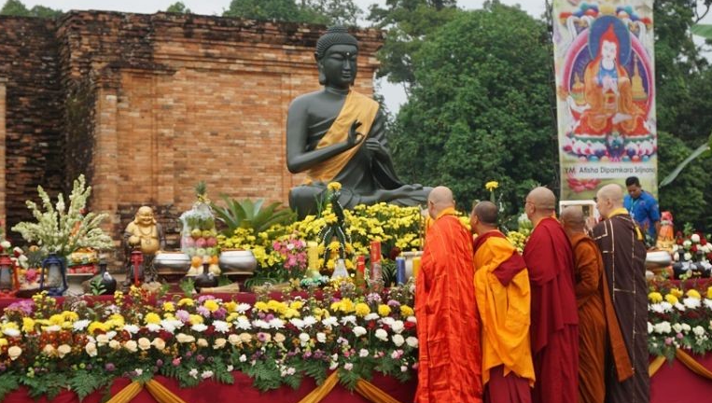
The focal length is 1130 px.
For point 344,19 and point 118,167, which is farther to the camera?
point 344,19

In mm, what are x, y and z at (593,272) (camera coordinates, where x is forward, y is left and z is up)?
(6652, -1396, -420)

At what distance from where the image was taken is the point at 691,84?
3087 cm

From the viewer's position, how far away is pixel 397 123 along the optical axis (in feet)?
101

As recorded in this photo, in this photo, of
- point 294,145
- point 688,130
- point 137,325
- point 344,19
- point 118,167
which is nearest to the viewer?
point 137,325

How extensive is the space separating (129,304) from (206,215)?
208cm

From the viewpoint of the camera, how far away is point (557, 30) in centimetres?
1974

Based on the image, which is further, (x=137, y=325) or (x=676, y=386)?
(x=676, y=386)

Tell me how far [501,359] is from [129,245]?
3.35 meters

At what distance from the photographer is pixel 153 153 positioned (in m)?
18.5

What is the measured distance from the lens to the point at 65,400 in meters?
5.79

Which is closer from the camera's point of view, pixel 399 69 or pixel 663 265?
pixel 663 265

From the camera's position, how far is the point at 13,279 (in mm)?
7304

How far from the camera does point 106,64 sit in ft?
60.7

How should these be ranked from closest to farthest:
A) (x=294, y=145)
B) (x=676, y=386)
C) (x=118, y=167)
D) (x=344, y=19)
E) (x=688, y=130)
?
(x=676, y=386)
(x=294, y=145)
(x=118, y=167)
(x=688, y=130)
(x=344, y=19)

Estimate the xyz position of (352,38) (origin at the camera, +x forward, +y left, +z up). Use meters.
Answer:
(10.63, 0.04, 1.54)

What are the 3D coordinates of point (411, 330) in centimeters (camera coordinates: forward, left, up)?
(675, -33, -77)

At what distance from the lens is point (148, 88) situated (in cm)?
1862

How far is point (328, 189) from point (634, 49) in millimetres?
12603

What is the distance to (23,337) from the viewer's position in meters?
5.83

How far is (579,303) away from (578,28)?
1388 centimetres

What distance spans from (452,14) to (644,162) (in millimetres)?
15658

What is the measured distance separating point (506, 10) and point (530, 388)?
2867cm
